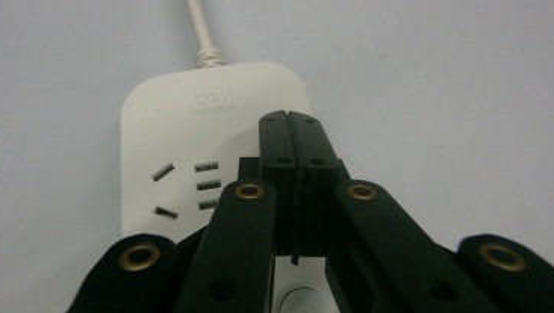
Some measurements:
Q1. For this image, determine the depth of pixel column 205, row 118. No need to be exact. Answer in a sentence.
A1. It's 5 in away.

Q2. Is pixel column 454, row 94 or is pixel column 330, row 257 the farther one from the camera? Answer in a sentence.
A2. Pixel column 454, row 94 sits farther back.

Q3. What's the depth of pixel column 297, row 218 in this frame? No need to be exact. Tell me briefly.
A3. Close to 3 in.

